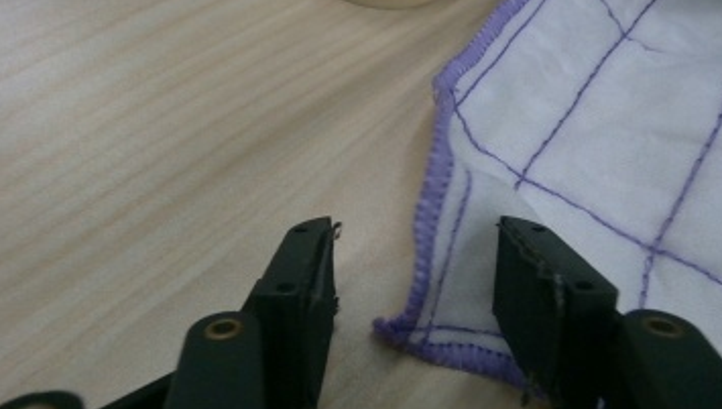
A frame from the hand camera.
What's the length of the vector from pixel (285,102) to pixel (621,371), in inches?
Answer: 4.7 in.
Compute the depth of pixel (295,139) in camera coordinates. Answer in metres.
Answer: 0.139 m.
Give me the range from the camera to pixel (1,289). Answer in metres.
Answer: 0.110 m.
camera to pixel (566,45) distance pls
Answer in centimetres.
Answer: 16.3 cm.
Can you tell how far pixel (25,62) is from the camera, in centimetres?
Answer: 14.5 cm.
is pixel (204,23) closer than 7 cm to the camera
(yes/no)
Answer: No.
